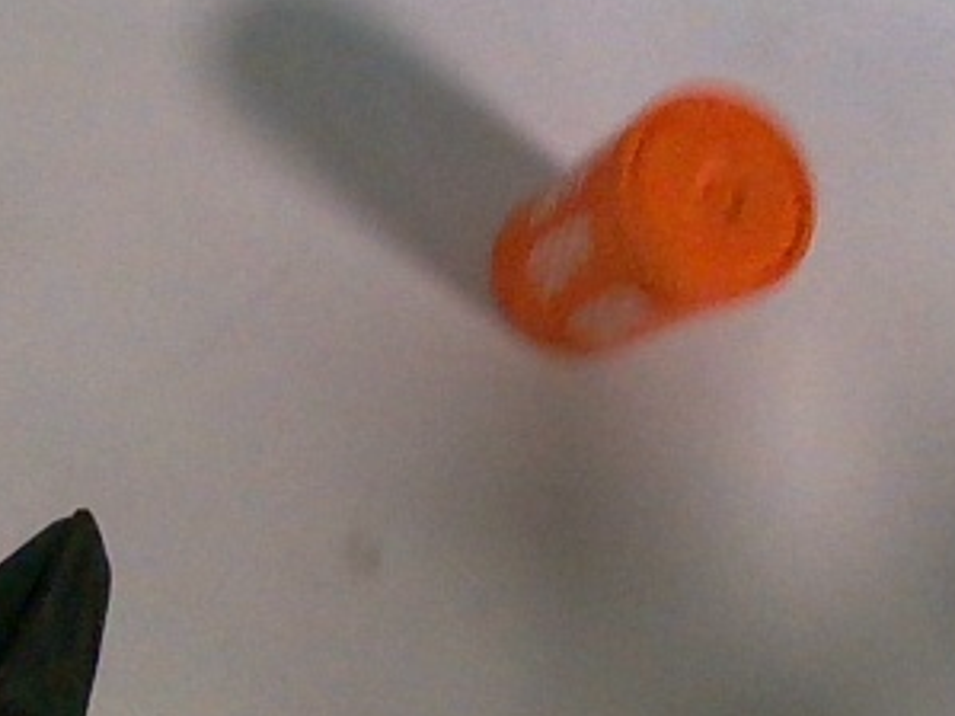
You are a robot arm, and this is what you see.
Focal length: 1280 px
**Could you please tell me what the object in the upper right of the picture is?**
It is an orange cylinder-shaped object with pale patches on its side, though I can't be sure exactly what it is.

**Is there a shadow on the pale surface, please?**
Yes, there is a shadow on the pale surface.

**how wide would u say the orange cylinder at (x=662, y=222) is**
Approximately 3.9cm

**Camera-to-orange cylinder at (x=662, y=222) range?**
Approximately 24.9cm

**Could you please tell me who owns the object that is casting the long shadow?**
I can't tell who owns it from the photo.

